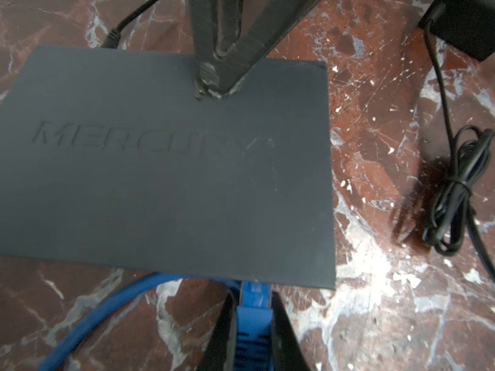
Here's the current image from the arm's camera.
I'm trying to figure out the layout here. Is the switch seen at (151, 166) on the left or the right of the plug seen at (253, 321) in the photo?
Left

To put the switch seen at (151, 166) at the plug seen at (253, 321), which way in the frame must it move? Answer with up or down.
Down

